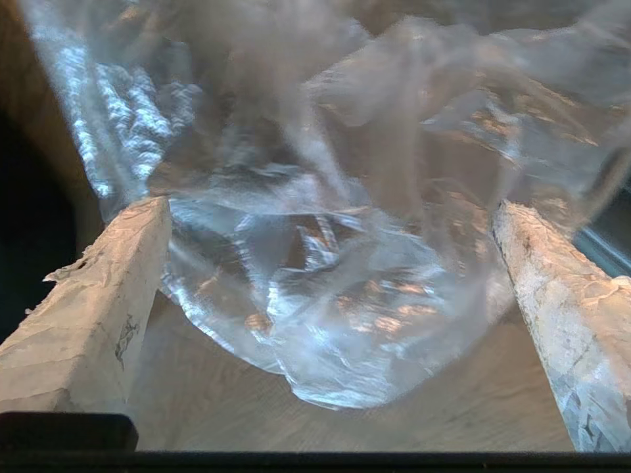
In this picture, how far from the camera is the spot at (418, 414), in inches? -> 24.7 inches
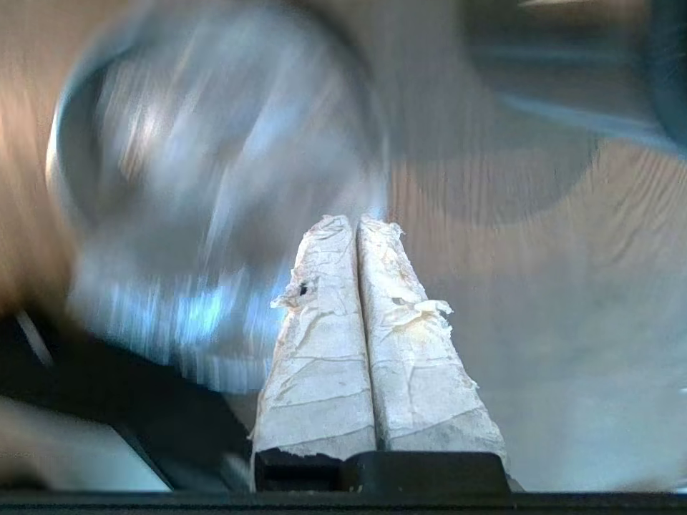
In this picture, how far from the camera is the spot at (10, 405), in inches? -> 17.5 inches
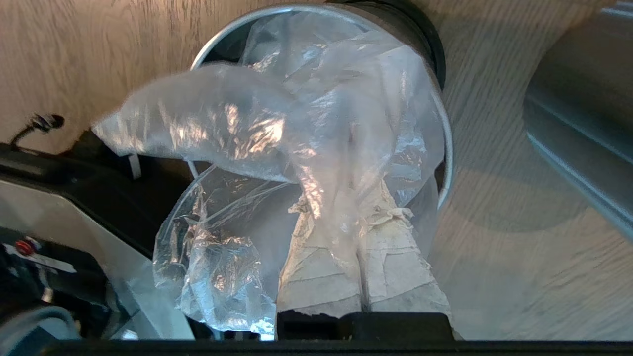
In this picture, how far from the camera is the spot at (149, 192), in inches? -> 23.0 inches
